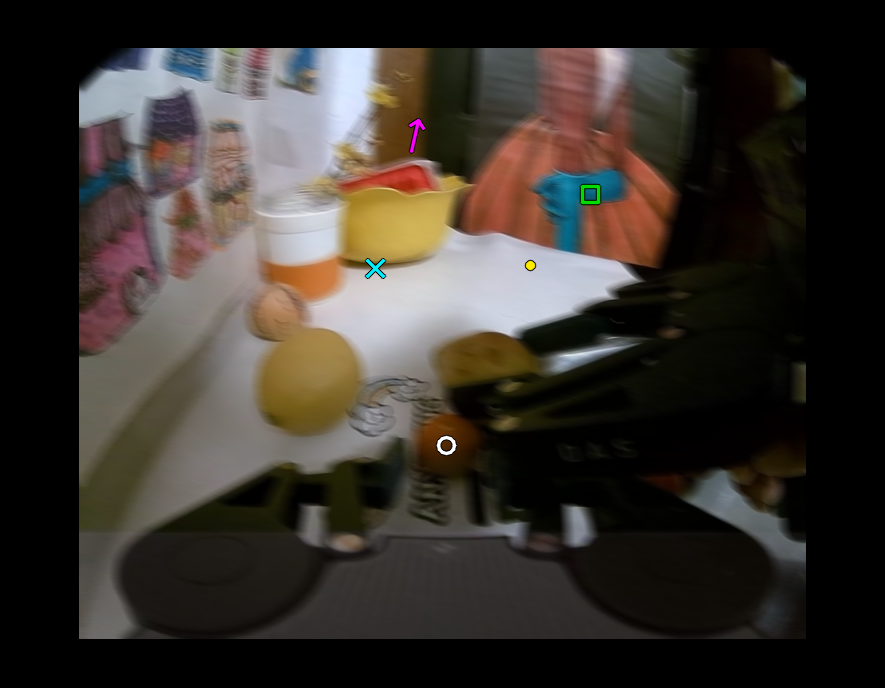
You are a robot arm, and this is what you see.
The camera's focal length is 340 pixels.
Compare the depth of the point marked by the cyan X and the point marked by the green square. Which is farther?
point marked by the green square
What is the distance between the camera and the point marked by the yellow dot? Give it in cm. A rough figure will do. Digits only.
43
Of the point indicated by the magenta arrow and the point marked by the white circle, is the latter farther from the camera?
No.
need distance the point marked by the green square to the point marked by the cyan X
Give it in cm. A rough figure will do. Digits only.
63
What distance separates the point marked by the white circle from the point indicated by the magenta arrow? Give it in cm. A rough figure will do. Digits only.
50
